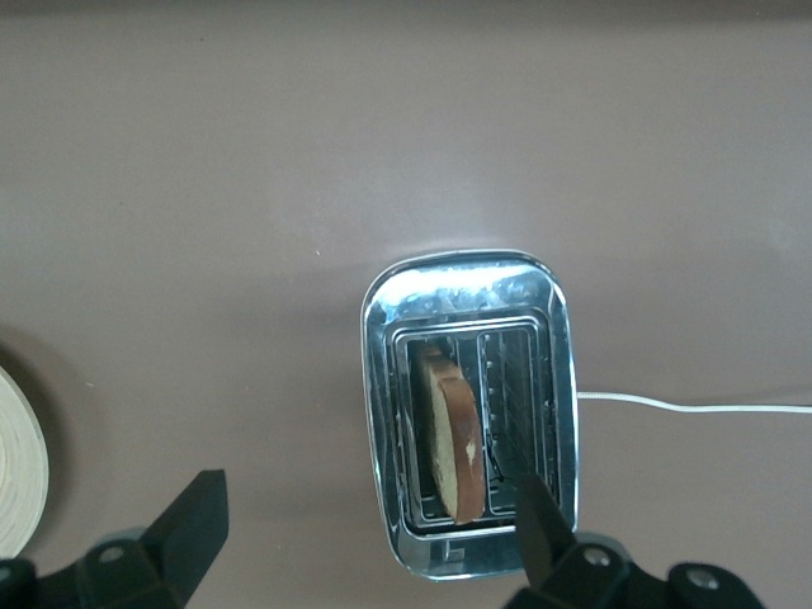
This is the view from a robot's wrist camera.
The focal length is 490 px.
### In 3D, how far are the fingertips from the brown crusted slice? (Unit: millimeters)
Close to 155 millimeters.

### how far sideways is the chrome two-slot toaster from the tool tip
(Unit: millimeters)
That's 118 millimeters right.

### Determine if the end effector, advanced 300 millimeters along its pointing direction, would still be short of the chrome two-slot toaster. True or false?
False

